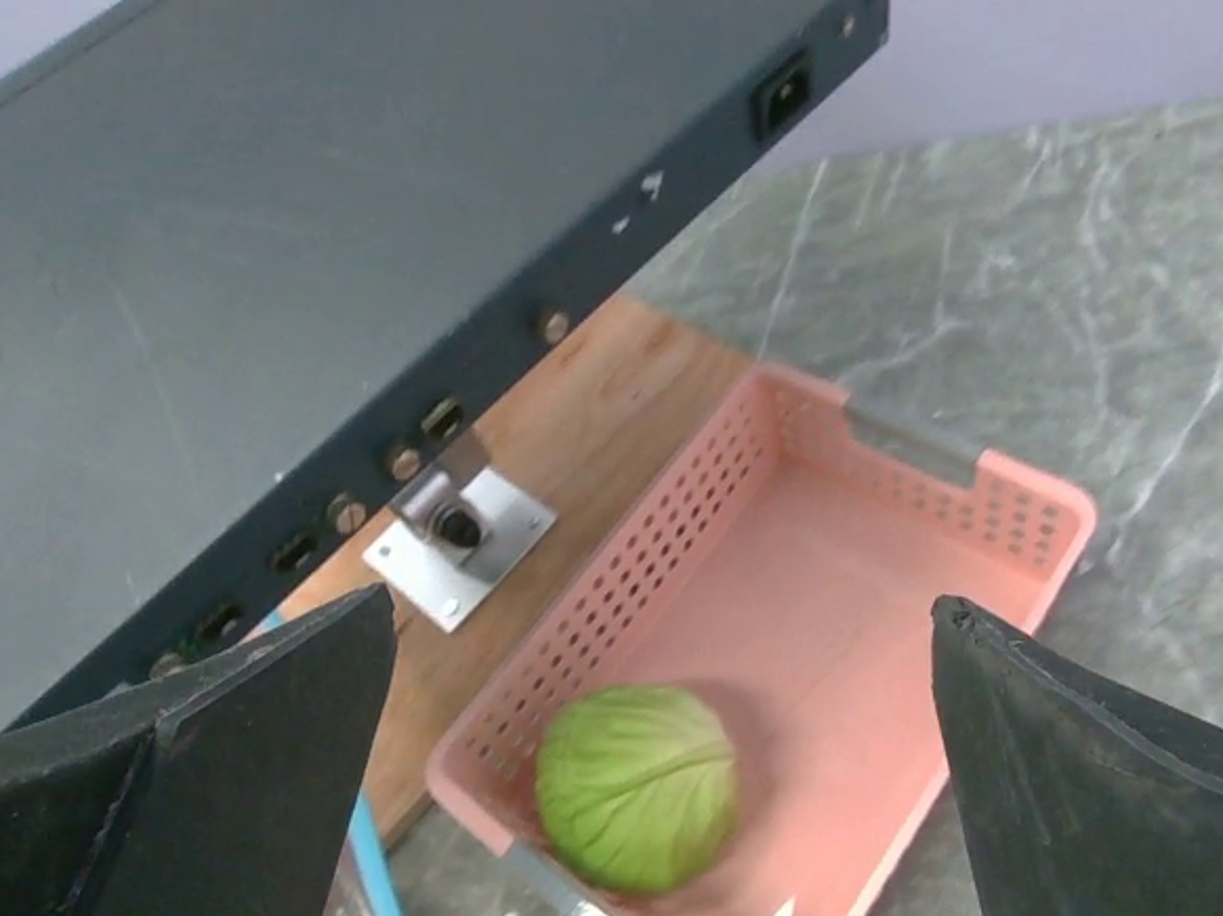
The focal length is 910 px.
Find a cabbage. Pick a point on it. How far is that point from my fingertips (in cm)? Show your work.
Where the fingertips would meet: pixel (653, 615), depth ~ 14.9 cm
Cabbage: pixel (637, 790), depth ~ 40.9 cm
Ahead = object depth - fingertip depth = 40.9 - 14.9 = 26.0 cm
Right of the fingertips ~ -1.7 cm
Down from the fingertips ~ 11.2 cm
Distance = sqrt(ahead**2 + right**2 + down**2) = sqrt(26.0**2 + (-1.7)**2 + 11.2**2) = 28.4 cm
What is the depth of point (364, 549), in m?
0.610
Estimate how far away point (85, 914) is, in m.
0.076
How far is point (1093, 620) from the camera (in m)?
0.489
